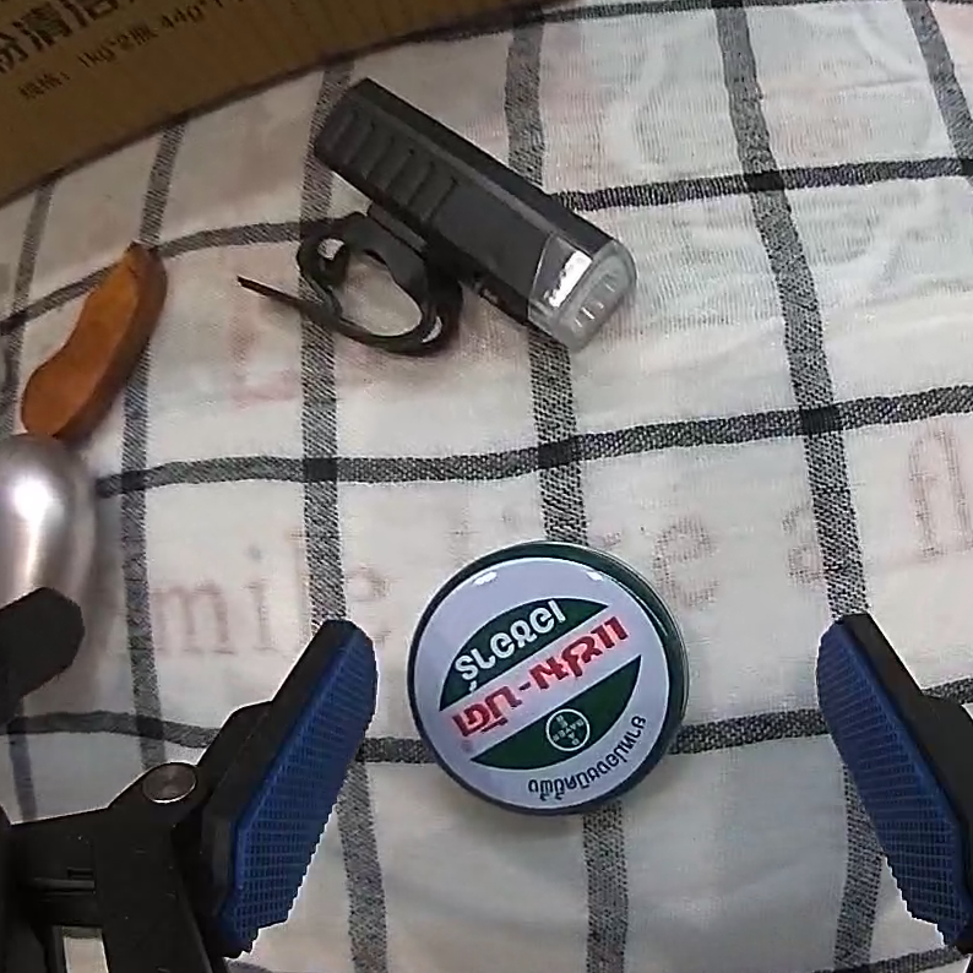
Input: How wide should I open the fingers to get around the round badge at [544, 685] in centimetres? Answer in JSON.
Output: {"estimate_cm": 4.7}
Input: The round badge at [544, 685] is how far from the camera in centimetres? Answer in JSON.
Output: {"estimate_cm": 12.2}
